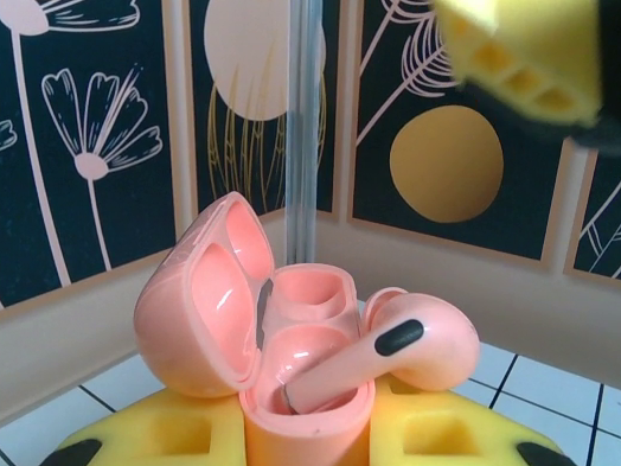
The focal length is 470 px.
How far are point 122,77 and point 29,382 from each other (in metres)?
0.368

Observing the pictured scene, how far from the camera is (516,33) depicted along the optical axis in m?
0.123

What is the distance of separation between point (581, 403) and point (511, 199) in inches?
10.77

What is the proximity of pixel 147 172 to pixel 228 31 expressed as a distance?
236 mm

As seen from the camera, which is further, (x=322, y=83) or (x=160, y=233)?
(x=322, y=83)

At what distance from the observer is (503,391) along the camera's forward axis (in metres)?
0.567

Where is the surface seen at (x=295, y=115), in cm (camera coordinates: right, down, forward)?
(-2.6, -20.4, 81.0)

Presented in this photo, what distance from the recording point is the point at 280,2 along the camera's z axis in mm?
730

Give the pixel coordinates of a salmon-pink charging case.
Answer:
(305, 406)

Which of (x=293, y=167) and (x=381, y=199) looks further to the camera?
(x=293, y=167)

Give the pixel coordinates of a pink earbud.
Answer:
[394, 346]

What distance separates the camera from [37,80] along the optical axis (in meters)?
0.466

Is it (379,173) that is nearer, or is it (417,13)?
(417,13)

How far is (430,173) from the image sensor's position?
0.727 metres

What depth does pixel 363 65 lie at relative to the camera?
74.2 centimetres

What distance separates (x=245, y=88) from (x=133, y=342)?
1.327ft

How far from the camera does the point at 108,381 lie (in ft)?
1.825

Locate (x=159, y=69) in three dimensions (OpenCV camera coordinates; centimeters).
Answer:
(-19.1, -20.6, 58.0)

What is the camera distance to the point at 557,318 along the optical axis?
2.197ft
